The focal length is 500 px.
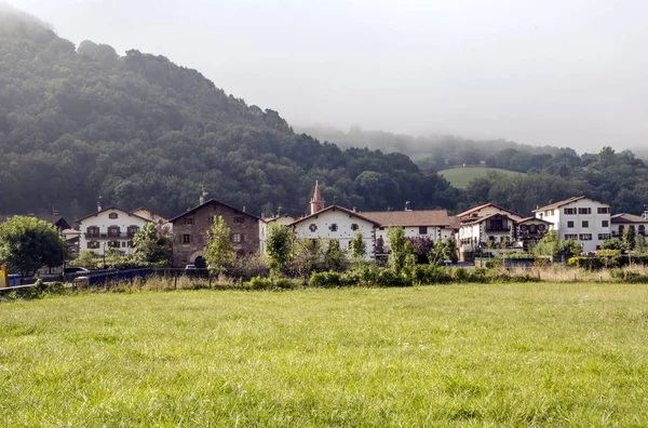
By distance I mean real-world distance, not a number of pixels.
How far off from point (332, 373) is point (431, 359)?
212cm

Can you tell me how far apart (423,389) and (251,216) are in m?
50.3

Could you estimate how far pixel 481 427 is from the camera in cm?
558

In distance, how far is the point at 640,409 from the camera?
6.24m

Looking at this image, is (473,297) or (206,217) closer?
(473,297)

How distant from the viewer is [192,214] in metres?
55.3

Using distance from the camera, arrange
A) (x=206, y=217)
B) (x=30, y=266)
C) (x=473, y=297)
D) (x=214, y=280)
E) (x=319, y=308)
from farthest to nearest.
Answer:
(x=206, y=217)
(x=30, y=266)
(x=214, y=280)
(x=473, y=297)
(x=319, y=308)

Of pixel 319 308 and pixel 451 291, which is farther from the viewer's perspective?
pixel 451 291

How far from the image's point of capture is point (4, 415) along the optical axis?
18.2ft

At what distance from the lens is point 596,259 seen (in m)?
41.3

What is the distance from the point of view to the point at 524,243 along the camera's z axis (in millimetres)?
76375

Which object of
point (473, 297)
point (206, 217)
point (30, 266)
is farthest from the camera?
point (206, 217)

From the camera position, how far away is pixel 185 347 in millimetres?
9562

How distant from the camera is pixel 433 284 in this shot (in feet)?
97.4

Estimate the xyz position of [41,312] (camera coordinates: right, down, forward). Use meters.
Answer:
(-8.72, 3.05, 15.54)

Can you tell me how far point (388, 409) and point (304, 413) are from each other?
101cm

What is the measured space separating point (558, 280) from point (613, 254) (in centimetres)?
2933

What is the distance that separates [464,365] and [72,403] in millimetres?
5815

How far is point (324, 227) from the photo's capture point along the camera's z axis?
2295 inches

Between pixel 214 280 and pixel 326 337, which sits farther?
pixel 214 280

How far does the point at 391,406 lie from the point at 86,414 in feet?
11.4

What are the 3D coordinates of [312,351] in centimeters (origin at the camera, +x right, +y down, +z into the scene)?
(-22, 263, 960)

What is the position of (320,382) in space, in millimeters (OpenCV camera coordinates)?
(-54, 2399, 7191)
